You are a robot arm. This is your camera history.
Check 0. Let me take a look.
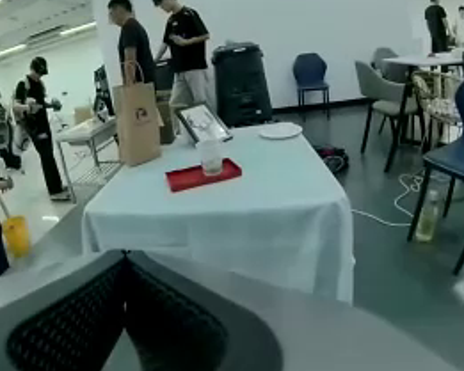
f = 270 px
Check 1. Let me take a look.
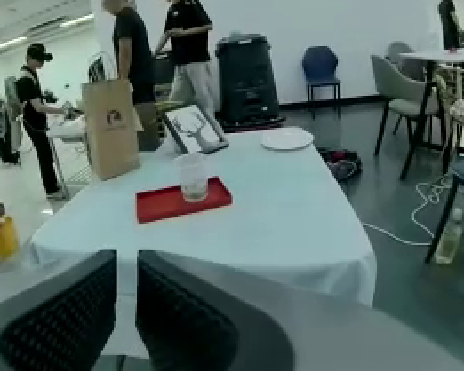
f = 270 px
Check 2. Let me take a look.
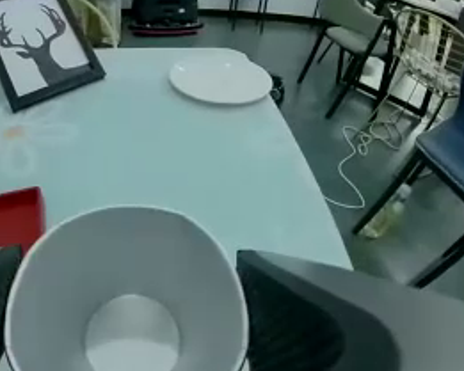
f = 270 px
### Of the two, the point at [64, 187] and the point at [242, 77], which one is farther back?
The point at [242, 77]

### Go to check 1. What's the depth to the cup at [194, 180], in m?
0.55 m

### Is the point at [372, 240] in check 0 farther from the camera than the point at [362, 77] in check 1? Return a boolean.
False

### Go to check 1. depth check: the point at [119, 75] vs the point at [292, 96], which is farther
The point at [292, 96]

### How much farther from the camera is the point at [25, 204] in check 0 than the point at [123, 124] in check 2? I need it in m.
1.92 m

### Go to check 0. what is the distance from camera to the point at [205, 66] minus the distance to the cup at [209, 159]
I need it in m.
1.75 m

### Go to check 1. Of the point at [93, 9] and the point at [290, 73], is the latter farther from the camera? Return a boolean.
True

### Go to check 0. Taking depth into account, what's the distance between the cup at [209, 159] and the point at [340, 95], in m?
3.40 m

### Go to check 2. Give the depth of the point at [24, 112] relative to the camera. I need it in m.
0.26 m

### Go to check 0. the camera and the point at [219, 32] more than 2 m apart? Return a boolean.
True

